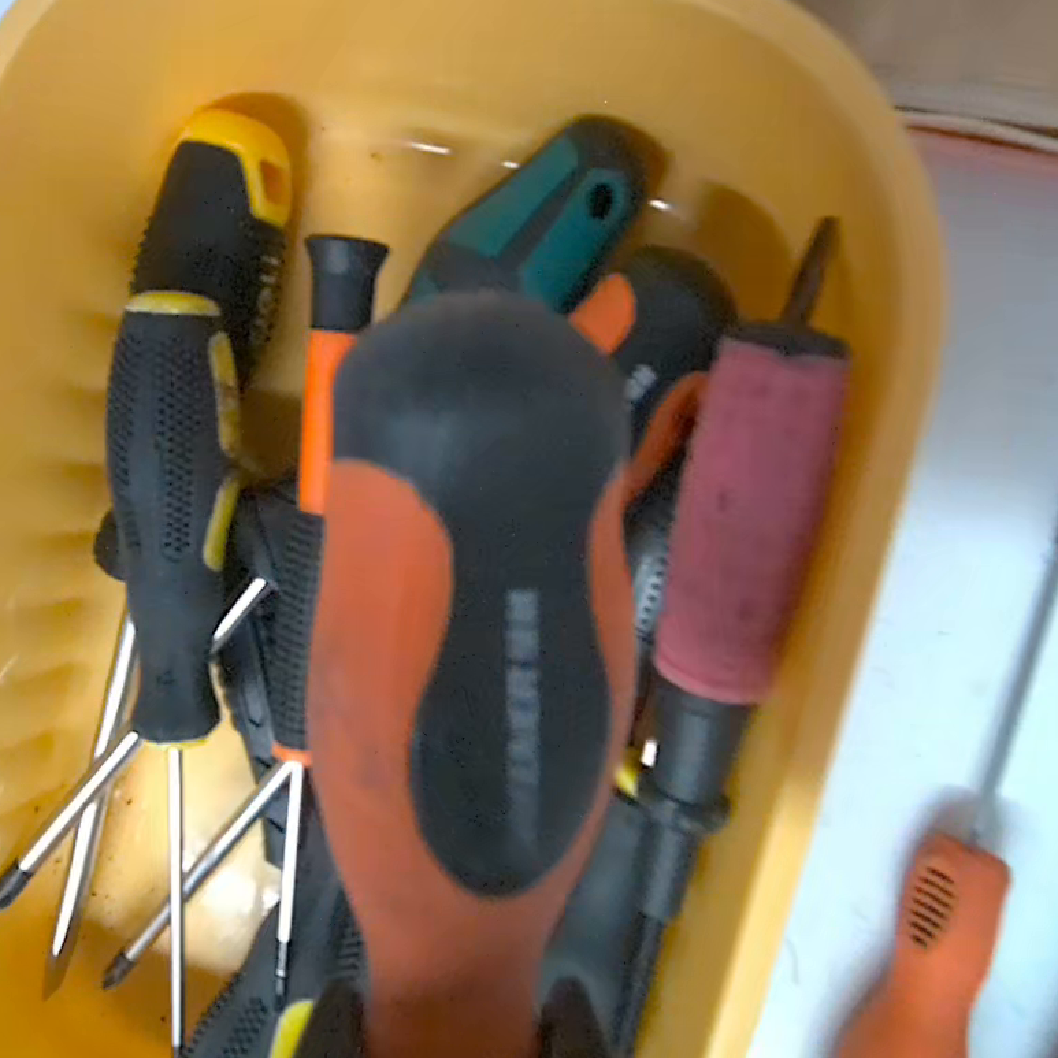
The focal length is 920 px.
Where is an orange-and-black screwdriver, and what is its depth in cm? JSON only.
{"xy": [475, 609], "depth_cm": 6.4}
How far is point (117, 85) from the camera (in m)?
0.174
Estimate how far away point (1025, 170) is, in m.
0.183
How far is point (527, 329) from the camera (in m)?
0.066
